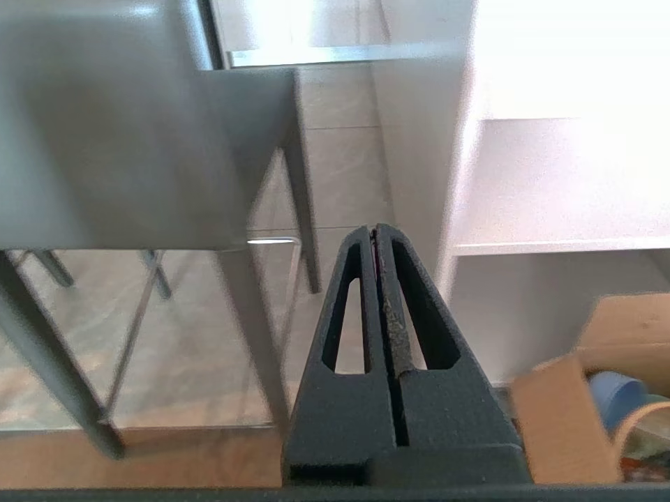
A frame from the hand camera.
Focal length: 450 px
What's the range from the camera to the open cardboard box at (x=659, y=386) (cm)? around 76.3 centimeters
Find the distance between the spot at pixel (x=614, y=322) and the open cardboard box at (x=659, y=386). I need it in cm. around 23.0 centimeters
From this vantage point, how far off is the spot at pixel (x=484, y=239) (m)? around 0.552 meters
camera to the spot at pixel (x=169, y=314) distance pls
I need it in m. around 1.078 meters
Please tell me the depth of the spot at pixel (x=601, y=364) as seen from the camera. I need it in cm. around 72.3 centimeters
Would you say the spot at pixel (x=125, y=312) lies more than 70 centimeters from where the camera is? yes
